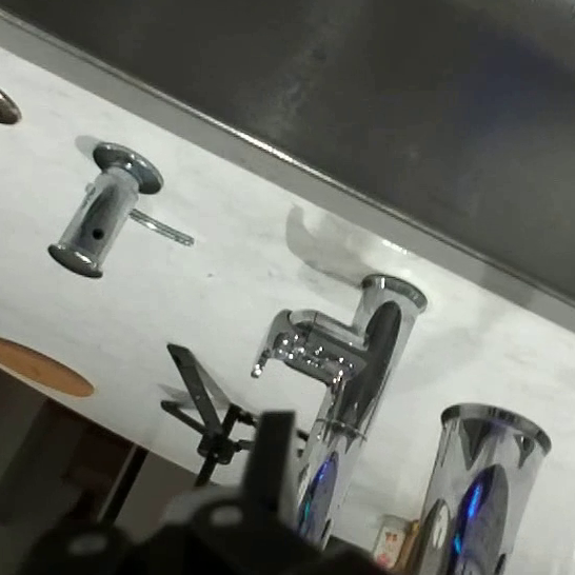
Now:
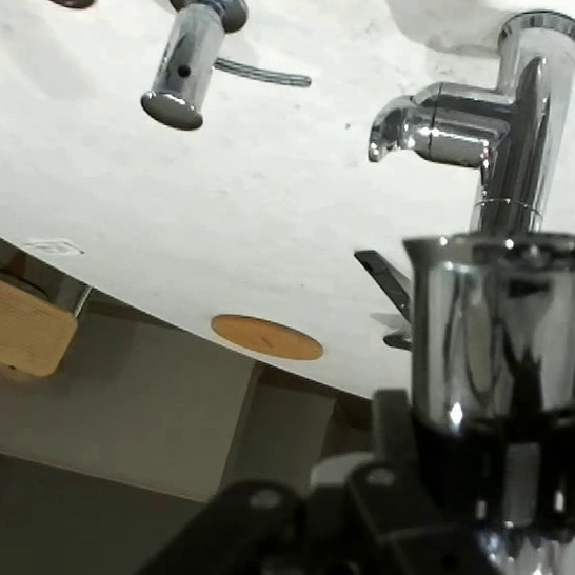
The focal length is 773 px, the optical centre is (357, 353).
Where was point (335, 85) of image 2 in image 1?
[214, 252]
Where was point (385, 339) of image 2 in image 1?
[163, 403]
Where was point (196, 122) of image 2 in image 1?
[94, 274]
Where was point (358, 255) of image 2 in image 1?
[170, 347]
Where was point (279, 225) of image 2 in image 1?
[103, 305]
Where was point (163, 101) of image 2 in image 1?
[71, 256]
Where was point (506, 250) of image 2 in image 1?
moved
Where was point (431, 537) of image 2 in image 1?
on the gripper
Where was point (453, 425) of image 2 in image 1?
moved
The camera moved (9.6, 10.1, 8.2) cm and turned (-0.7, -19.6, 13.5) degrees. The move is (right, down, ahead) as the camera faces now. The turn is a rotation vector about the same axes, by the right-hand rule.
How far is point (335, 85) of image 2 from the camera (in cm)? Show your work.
In image 1: (214, 252)
Lens distortion: small
With the camera's turn undone = (214, 252) rotated by (0.7, 19.6, -13.5) degrees = (458, 248)
Disparity in y = 248 - 85 = 163 px
Pixels from centre = 248 - 353 = -105 px
Depth = (focal length * move down - pixels from centre * move ahead) / disparity = (773 * 10.1 - (-105) * 8.2) / 163 = (7807.3 - (-861)) / 163 = 8668.3 / 163 = 53.2 cm
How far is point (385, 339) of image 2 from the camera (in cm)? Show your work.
In image 1: (163, 403)
Lens distortion: small
With the camera's turn undone = (163, 403) rotated by (0.7, 19.6, -13.5) degrees = (445, 405)
Disparity in y = 405 - 339 = 66 px
Pixels from centre = 405 - 353 = 52 px
Depth = (focal length * move down - pixels from centre * move ahead) / disparity = (773 * 10.1 - 52 * 8.2) / 66 = (7807.3 - 426.4) / 66 = 7380.9 / 66 = 111.8 cm
